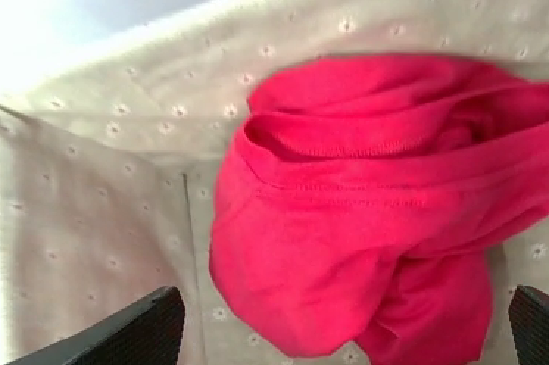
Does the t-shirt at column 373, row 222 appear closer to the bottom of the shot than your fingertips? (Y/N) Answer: N
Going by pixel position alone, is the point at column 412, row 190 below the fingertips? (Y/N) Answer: N
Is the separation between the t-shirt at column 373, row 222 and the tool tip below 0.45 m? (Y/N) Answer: Y
